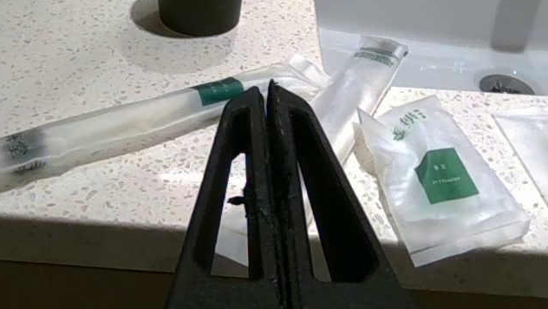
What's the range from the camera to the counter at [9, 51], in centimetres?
Roughly 37.2 cm.

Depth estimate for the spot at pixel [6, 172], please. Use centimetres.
The camera is 29.1 cm from the spot at pixel [6, 172].

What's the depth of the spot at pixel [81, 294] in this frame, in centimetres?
Maybe 31.9 cm.

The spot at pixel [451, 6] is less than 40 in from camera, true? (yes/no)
Yes.

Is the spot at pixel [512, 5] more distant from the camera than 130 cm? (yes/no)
No.

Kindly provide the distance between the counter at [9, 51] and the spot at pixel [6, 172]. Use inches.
About 4.7 in.

